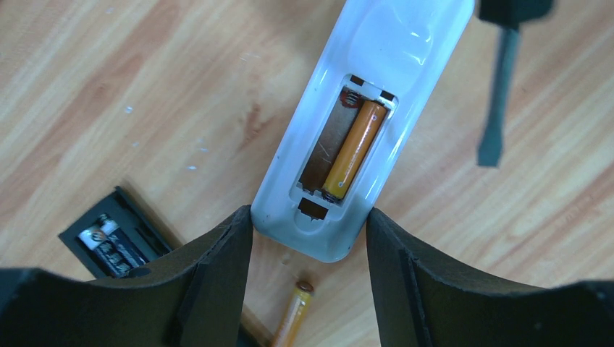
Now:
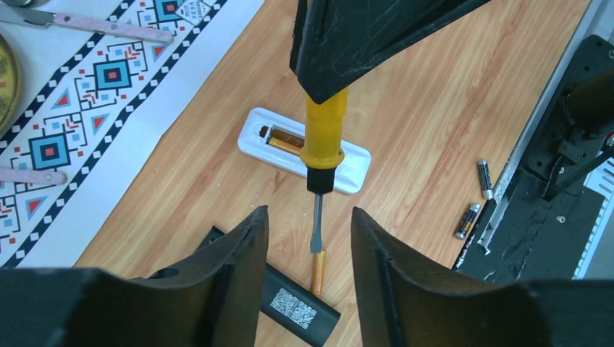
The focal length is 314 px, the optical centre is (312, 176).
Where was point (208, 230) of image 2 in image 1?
[101, 195]
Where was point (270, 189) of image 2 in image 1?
[234, 139]
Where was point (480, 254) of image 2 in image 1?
out of view
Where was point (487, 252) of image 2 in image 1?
out of view
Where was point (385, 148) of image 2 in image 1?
[510, 102]
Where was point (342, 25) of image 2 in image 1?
moved
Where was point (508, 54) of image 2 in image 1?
out of view
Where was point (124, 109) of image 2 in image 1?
out of view
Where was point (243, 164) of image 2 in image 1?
[186, 74]
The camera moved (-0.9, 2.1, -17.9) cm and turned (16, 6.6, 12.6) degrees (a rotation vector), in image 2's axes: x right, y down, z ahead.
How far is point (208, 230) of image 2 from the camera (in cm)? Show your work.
Match in image 1: (101, 195)
Lens distortion: small
Without the rotation = (101, 195) rotated by (-16, -6.6, -12.6) degrees = (44, 353)
Disparity in x = 44 − 208 = -164 px
Pixels from centre = 44 − 312 = -268 px
Depth = (focal length × move right − pixels from centre × move ahead) / disparity = (314 × (-0.9) − (-268) × (-17.9)) / (-164) = (-282.6 − 4797.2) / (-164) = -5079.8 / (-164) = 31.0 cm
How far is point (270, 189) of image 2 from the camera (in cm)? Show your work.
Match in image 1: (234, 139)
Lens distortion: small
Without the rotation = (234, 139) rotated by (-16, -6.6, -12.6) degrees = (196, 250)
Disparity in x = 196 − 270 = -74 px
Pixels from centre = 196 − 312 = -116 px
Depth = (focal length × move right − pixels from centre × move ahead) / disparity = (314 × (-0.9) − (-116) × (-17.9)) / (-74) = (-282.6 − 2076.4) / (-74) = -2359 / (-74) = 31.9 cm
